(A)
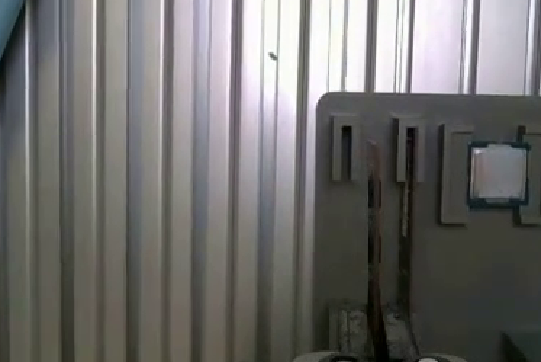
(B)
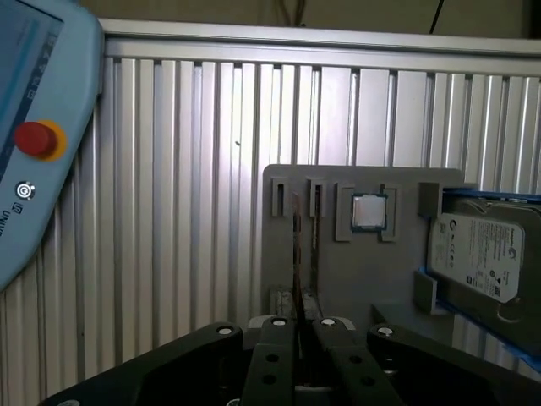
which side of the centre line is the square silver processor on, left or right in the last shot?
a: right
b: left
a
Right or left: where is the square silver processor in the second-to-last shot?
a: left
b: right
b
